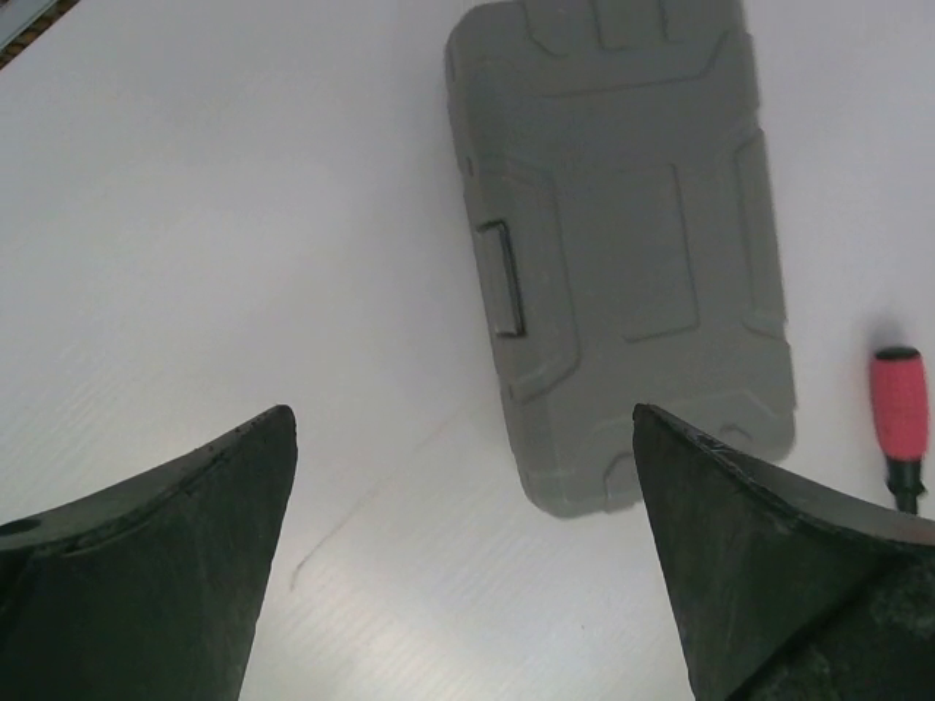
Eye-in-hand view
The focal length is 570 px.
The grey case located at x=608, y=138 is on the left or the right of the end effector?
right
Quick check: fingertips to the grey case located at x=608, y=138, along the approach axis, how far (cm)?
11.3 centimeters
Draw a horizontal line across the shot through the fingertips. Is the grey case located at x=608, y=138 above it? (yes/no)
yes
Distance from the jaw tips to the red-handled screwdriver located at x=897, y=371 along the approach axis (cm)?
8.6 centimeters
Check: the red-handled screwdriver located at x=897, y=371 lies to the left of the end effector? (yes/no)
no
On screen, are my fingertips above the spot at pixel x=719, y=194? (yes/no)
no
